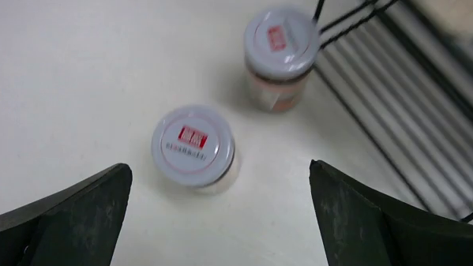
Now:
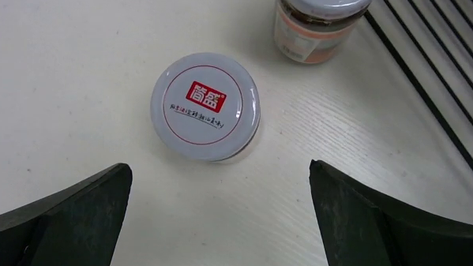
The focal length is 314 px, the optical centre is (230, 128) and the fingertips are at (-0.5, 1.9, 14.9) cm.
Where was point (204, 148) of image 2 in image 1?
[191, 176]
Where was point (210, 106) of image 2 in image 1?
[196, 144]
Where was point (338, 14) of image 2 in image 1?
[289, 75]
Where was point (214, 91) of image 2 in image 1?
[198, 132]
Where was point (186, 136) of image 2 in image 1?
[178, 167]
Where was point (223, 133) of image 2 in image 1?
[206, 163]
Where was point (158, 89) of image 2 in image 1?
[157, 132]
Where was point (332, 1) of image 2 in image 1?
[283, 66]
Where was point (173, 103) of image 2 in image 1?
[168, 142]
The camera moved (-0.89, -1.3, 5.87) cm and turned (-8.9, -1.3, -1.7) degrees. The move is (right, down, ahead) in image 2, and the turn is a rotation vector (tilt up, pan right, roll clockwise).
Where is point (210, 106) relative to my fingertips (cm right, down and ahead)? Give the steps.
Same point in image 1: (196, 144)
Lens distortion: small
With the camera's turn undone = (196, 144) rotated by (8.9, 1.3, 1.7) degrees = (203, 94)
Shift in y = 94 - 106 = -12 px
Pixels from centre = 94 - 128 = -34 px
Depth = (focal length × move down - pixels from centre × move ahead) / shift = (314 × (-1.3) - (-34) × 5.87) / (-12) = (-408.2 - (-199.58)) / (-12) = -208.62 / (-12) = 17.4 cm
Right of the camera = (x - centre x) × depth / focal length = (210 - 230) × 17.4 / 314 = -1.1 cm
Down from the camera = (y - centre y) × depth / focal length = (106 - 128) × 17.4 / 314 = -1.2 cm
Offset = (right, down, depth) - fingertips = (-1.1, -1.2, 17.4) - (-0.5, 1.9, 14.9) = (-0.6, -3.1, 2.5) cm
Would the fingertips close on that exact spot? no
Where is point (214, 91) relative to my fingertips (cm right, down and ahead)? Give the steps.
Same point in image 1: (198, 132)
Lens distortion: small
With the camera's turn undone = (198, 132) rotated by (8.9, 1.3, 1.7) degrees = (206, 82)
Shift in y = 82 - 91 = -9 px, too small to triangulate
Estimated depth ≈ 17.0 cm
Right of the camera = (x - centre x) × depth / focal length = (214 - 230) × 17.0 / 314 = -0.9 cm
Down from the camera = (y - centre y) × depth / focal length = (91 - 128) × 17.0 / 314 = -2.0 cm
Offset = (right, down, depth) - fingertips = (-0.9, -2.0, 17.0) - (-0.5, 1.9, 14.9) = (-0.4, -3.9, 2.1) cm
Would the fingertips close on that exact spot? no
